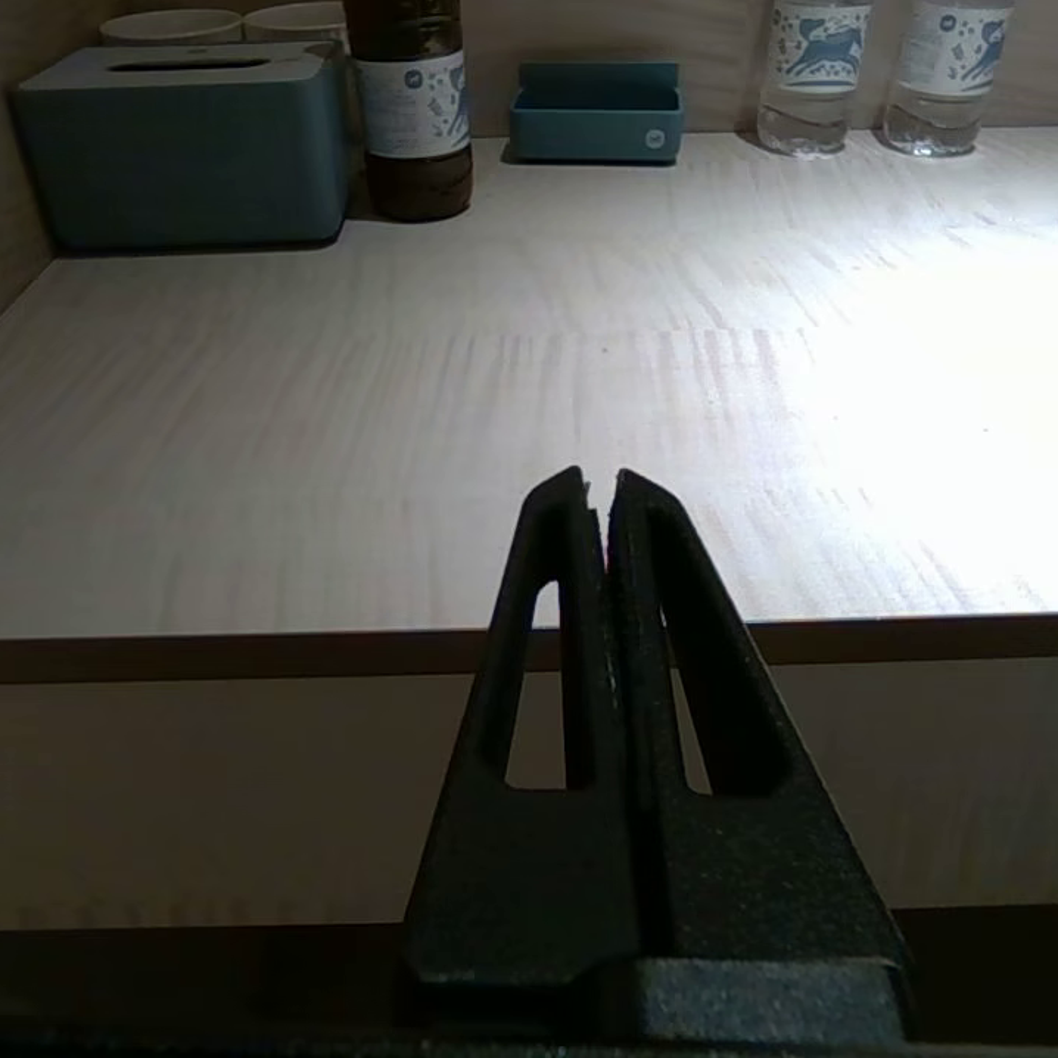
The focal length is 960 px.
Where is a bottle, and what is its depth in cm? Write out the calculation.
Pixel: (422, 117)
Opposite edges: (363, 111), (467, 101)
Size in the image = √((467 − 363)² + (111 − 101)²) = 104 px
True size ≈ 5.4 cm
Depth = focal length × true size ÷ size in the image = 960 × 5.4 ÷ 104 = 49.8 cm
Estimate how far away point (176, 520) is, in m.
0.324
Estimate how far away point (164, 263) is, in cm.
48.4
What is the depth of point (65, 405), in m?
0.382
